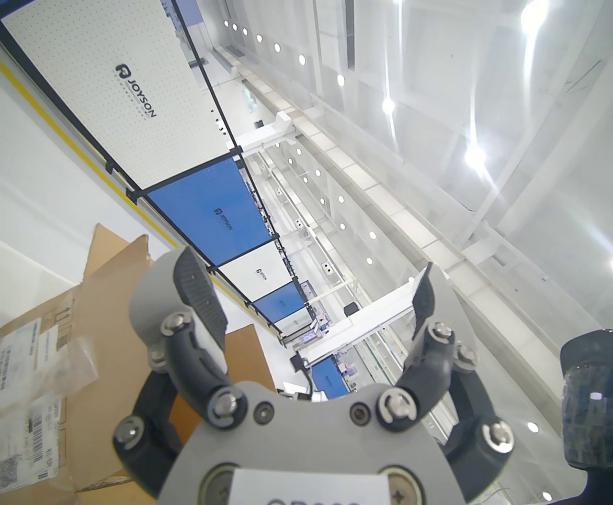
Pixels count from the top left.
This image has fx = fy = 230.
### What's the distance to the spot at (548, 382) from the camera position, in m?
Roughly 3.885 m.

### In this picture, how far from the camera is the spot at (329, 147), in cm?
Roughly 727.4 cm.

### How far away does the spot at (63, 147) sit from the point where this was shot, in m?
Roughly 1.533 m.

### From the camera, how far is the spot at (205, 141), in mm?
Roughly 2177 mm.

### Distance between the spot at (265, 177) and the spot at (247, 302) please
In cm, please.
Roughly 560.5 cm.

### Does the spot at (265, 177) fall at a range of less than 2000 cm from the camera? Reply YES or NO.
YES.

